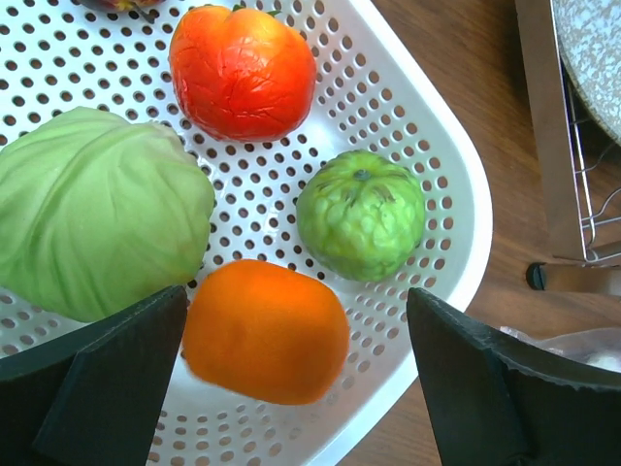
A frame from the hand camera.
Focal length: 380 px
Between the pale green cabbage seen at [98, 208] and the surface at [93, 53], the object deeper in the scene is the surface at [93, 53].
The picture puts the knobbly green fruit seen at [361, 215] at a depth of 18.6 cm.
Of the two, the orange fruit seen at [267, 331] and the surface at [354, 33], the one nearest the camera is the orange fruit seen at [267, 331].
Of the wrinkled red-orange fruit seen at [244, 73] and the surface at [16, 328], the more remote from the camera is the surface at [16, 328].
